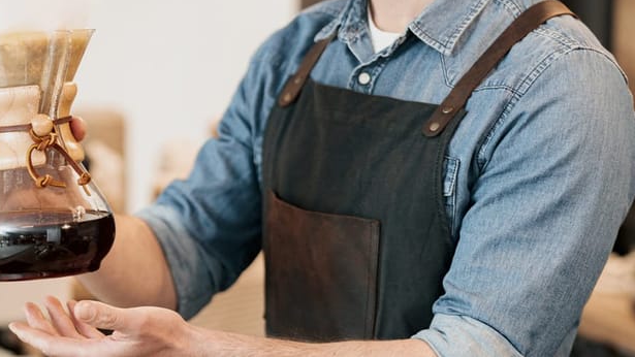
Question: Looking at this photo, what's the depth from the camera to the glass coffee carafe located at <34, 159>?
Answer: ~1.61 metres

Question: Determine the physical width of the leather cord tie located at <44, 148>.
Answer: ~0.06 metres

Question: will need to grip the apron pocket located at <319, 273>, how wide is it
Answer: ~0.15 metres

